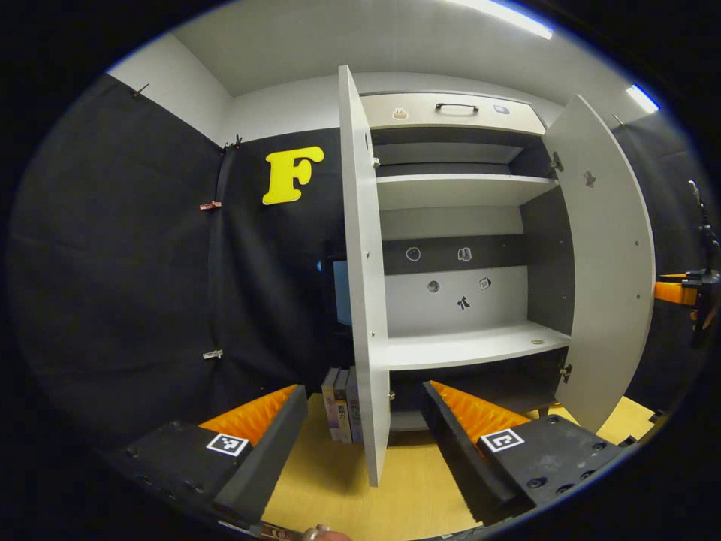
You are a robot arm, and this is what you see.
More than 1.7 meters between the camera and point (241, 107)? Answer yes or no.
no
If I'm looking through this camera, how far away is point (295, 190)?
about 0.920 meters
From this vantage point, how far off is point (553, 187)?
about 0.440 meters
